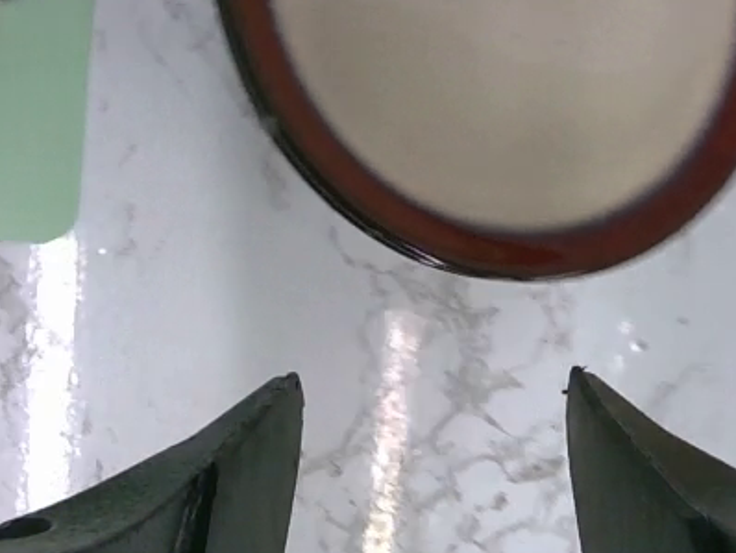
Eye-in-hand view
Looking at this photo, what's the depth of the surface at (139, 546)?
About 7.2 cm
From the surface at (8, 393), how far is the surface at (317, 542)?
About 12.5 cm
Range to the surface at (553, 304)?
About 29.6 cm
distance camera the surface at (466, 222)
About 23.7 cm
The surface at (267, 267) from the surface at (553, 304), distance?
About 11.8 cm
